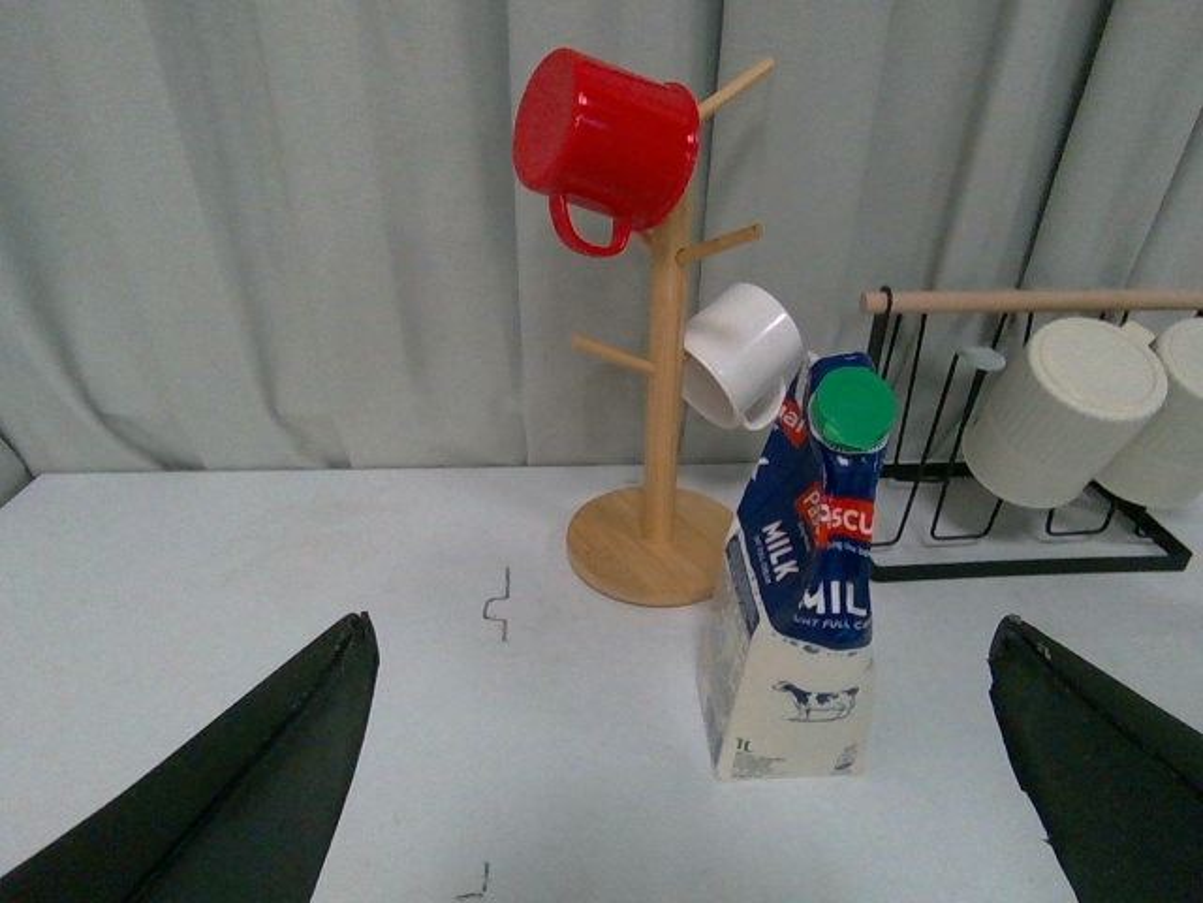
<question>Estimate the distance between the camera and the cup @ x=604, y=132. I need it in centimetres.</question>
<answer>Looks like 33.1 centimeters.</answer>
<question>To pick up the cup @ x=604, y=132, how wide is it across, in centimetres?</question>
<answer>8.8 centimeters or so.</answer>
